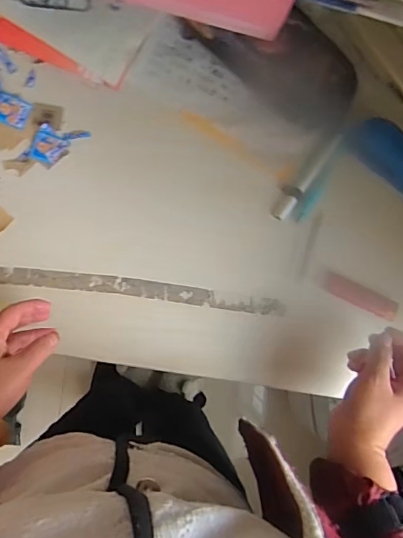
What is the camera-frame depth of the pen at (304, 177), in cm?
54.7
